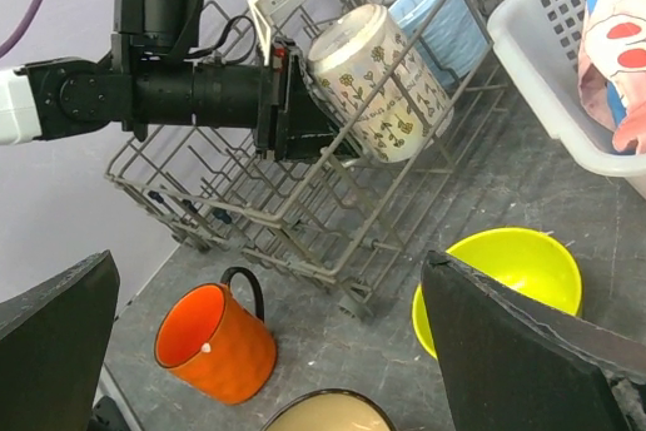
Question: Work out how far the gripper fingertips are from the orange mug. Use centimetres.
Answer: about 33.8 cm

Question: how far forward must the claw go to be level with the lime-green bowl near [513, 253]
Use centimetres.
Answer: about 13.8 cm

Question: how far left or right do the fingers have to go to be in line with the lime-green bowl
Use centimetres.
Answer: 17.6 cm right

